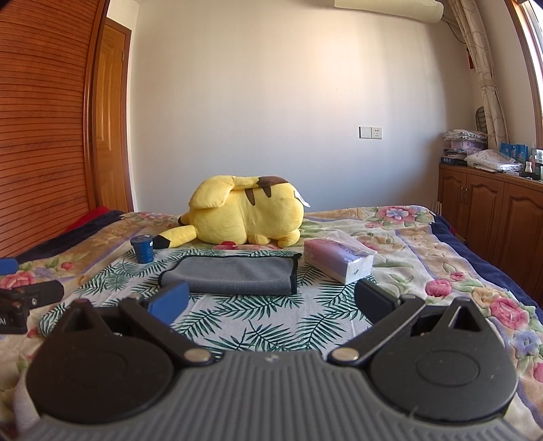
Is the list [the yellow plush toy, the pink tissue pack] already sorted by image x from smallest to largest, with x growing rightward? Yes
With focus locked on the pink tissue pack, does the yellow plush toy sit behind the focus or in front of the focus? Behind the focus
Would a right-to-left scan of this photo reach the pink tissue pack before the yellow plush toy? Yes
